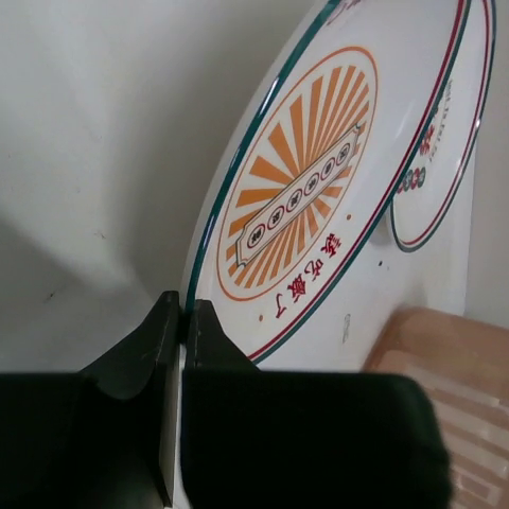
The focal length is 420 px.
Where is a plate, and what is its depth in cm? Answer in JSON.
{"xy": [426, 191], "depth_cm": 37.5}
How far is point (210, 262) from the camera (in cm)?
16.3
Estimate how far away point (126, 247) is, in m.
0.153
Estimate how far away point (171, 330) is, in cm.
10.9
